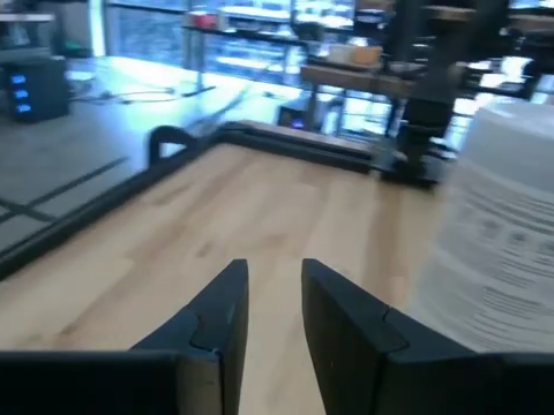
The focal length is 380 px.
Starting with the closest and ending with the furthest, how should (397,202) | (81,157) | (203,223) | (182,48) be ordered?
(203,223), (397,202), (81,157), (182,48)

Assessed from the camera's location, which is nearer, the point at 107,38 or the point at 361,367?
the point at 361,367

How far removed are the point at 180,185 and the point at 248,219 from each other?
0.454ft

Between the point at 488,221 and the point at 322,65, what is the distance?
6.293 feet

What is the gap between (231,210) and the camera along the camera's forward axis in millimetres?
521

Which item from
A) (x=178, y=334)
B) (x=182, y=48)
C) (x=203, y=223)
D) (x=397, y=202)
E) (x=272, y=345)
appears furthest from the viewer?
(x=182, y=48)

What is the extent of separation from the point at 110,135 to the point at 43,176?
937mm

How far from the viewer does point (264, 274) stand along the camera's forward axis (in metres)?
0.406

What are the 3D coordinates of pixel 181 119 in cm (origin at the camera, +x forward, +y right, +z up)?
(382.4, -99.6, 91.8)

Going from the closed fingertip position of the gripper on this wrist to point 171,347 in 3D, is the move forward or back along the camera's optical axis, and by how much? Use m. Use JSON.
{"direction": "back", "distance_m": 0.053}

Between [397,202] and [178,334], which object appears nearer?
[178,334]

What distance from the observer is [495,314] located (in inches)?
9.36

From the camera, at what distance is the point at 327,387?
0.275 ft

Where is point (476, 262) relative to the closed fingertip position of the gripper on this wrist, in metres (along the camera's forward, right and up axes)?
(0.127, 0.120, -0.013)

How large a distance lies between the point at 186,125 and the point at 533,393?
12.665 ft

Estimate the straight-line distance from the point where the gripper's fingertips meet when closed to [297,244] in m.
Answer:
0.357

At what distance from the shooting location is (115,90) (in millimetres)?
4312

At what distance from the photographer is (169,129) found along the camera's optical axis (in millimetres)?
661

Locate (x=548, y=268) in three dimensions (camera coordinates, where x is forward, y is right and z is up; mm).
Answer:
(217, 149, -34)

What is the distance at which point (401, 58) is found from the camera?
0.327 meters

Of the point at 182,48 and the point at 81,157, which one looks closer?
the point at 81,157

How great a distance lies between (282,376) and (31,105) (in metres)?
3.767

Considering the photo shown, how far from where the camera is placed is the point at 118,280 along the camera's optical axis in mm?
362

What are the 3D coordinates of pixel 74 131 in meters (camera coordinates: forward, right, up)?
(3.178, -1.805, 0.674)

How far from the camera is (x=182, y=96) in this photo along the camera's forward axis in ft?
15.014

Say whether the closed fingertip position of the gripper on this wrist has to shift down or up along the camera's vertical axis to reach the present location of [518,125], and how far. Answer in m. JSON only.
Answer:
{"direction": "up", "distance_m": 0.064}

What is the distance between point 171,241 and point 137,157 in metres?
2.644
